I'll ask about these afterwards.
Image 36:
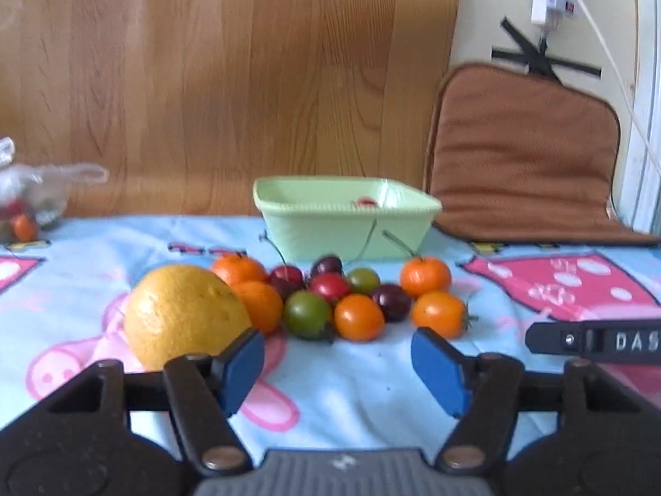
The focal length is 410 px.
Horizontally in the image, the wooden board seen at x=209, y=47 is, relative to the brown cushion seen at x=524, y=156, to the left.
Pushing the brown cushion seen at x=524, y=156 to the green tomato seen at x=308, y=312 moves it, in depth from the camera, closer
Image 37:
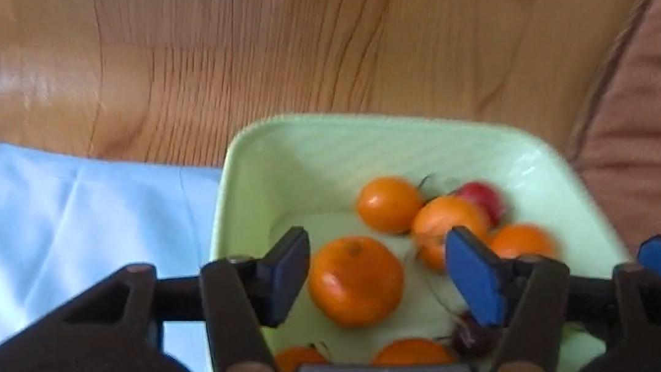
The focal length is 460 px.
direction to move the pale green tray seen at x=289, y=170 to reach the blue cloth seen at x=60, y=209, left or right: left
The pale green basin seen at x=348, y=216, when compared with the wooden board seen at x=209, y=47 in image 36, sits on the right.
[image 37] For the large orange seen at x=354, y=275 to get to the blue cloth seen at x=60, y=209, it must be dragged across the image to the left.
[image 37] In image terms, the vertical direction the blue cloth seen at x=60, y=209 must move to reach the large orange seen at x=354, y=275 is down.
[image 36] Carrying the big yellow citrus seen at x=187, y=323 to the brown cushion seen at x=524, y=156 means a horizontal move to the right in the frame.
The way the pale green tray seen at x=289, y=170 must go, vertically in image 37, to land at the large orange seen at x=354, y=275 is down.
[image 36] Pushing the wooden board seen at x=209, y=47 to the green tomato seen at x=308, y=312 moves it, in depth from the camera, closer
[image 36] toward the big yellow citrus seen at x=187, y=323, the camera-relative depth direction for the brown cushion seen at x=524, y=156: closer
